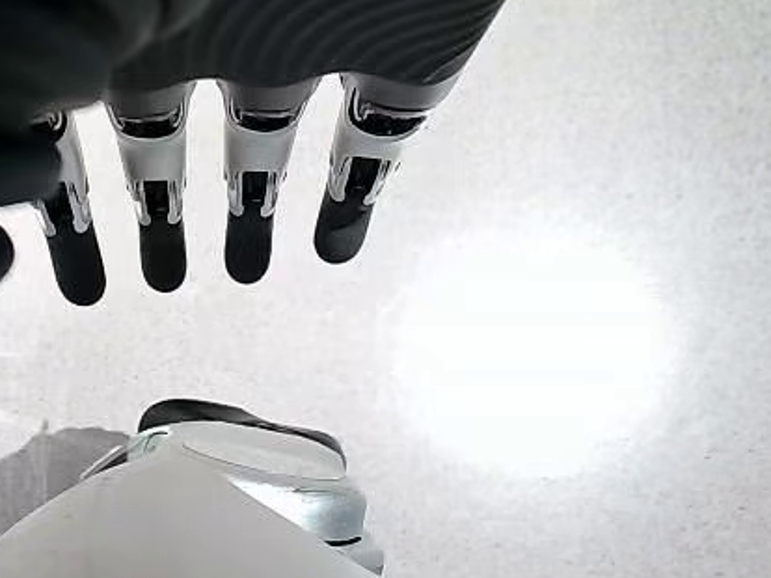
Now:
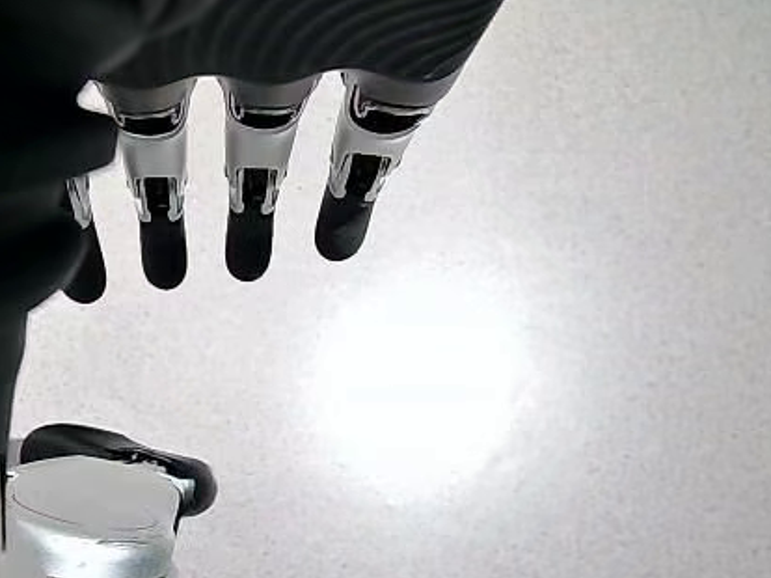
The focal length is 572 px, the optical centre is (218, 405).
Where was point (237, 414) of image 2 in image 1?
[368, 382]
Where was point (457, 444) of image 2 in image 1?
[629, 406]
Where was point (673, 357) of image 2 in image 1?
out of view
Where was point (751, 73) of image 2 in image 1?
out of view
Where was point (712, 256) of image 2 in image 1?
out of view
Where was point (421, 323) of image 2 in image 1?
[582, 268]
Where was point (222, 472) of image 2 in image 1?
[354, 445]
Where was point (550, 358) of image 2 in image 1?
[744, 301]
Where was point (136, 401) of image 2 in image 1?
[259, 372]
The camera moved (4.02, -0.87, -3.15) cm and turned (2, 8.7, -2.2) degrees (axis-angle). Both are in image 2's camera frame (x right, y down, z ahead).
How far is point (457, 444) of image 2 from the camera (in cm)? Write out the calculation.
Match in image 1: (629, 406)
Lens distortion: small
Without the rotation = (629, 406) rotated by (-2, -8.7, 2.2) degrees = (509, 438)
Disparity in x = 509 - 457 = 52 px
Pixels from centre = 509 - 218 = 291 px
Depth = (focal length * move right - pixels from centre * move ahead) / disparity = (572 * 4.02 - 291 * (-3.15)) / 52 = (2299.44 - (-916.65)) / 52 = 3216.09 / 52 = 61.8 cm
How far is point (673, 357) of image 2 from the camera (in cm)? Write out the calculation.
Match in image 1: out of view, so can't triangulate
Depth by eye ~ 63.0 cm
